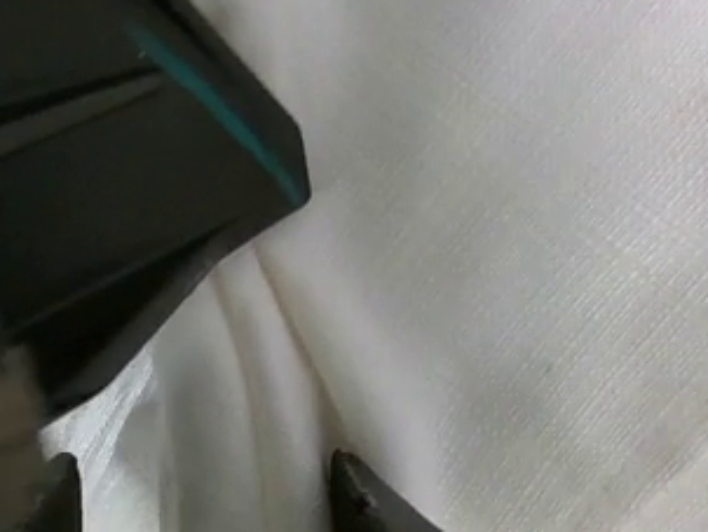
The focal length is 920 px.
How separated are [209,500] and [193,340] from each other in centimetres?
2.7

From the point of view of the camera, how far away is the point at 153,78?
4.12 inches

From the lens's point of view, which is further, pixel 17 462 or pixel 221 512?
pixel 221 512

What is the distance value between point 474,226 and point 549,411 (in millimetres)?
31

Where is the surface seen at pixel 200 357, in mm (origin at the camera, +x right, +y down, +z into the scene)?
(-25, 15, 148)

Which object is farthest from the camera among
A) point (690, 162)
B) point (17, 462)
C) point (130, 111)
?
point (690, 162)

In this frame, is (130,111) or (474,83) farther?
(474,83)

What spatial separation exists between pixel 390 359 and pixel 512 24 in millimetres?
53

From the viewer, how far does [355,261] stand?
0.147 metres

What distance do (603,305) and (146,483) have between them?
0.262ft

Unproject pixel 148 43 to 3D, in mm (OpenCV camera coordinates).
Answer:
(-23, -25, 105)

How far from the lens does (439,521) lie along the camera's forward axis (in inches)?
5.91

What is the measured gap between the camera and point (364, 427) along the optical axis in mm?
149

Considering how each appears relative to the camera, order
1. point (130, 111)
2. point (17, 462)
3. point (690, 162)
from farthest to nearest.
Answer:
point (690, 162) → point (130, 111) → point (17, 462)

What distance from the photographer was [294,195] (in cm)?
13.3

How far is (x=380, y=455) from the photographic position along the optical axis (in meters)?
0.150

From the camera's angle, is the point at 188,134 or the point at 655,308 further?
the point at 655,308

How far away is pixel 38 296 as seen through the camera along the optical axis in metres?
0.087

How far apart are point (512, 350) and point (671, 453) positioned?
2.9 centimetres

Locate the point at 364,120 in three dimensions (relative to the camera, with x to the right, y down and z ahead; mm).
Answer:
(1, -22, 145)

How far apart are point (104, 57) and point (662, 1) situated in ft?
0.272

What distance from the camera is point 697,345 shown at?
145 mm

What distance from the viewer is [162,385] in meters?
0.150
